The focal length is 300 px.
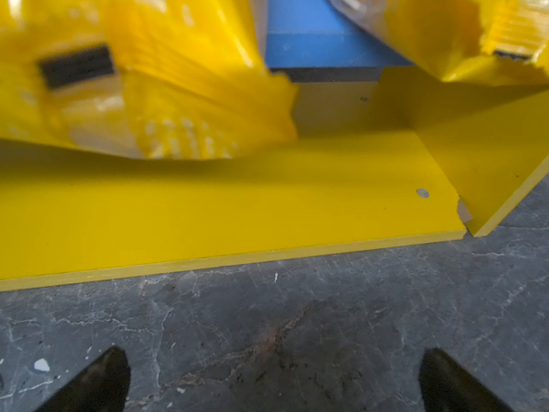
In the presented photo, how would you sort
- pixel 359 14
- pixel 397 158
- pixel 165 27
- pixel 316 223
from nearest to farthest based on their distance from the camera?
pixel 165 27, pixel 359 14, pixel 316 223, pixel 397 158

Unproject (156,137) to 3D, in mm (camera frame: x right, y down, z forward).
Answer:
(-23, -13, 59)

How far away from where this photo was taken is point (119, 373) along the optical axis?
0.297ft

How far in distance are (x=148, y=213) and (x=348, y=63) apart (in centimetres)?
16.8

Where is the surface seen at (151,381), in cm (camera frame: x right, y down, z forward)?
(-6.5, 8.6, 16.5)

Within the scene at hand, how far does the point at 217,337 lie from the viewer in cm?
18.0

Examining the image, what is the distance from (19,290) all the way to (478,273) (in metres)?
0.30

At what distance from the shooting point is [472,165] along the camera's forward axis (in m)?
0.23

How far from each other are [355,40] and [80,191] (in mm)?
215

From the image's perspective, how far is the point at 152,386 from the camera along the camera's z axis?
164 millimetres

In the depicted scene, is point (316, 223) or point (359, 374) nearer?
point (359, 374)

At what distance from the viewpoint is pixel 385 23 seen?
0.277 feet

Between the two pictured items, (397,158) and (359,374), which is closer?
(359,374)

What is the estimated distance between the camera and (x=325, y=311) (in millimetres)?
192

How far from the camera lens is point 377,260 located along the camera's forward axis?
0.22 m

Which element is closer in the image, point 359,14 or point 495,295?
point 359,14

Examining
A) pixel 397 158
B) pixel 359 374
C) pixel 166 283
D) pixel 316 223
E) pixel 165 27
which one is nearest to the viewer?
pixel 165 27

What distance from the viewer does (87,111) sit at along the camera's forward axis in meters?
0.05

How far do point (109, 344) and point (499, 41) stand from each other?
8.47 inches

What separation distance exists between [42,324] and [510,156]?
0.31 metres

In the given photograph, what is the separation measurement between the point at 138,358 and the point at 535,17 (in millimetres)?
213

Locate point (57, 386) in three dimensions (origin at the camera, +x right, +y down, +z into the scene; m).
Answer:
(-0.112, 0.087, 0.161)

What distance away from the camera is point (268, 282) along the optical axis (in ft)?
0.66
